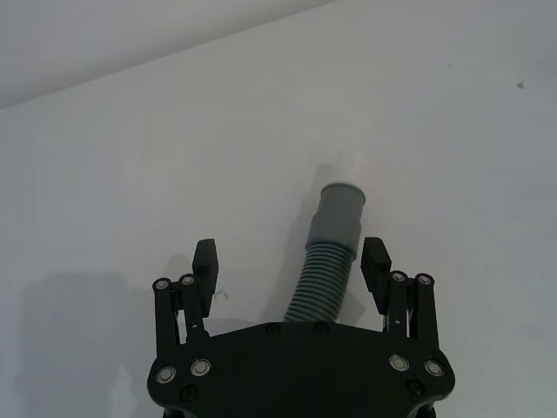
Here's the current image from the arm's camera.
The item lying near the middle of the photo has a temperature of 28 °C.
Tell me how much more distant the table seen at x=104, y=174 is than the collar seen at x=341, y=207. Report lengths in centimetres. 9.6
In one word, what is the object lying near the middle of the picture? Hose
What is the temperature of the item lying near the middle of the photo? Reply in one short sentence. Its temperature is 28 °C.
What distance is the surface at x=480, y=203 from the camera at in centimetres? 20.7
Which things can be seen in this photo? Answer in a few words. Black gripper, grey hose, white surface
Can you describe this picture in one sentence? A black two-fingered gripper is positioned over a grey ribbed hose with a smooth end, lying on a plain white surface.
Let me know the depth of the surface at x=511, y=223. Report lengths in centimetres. 19.7
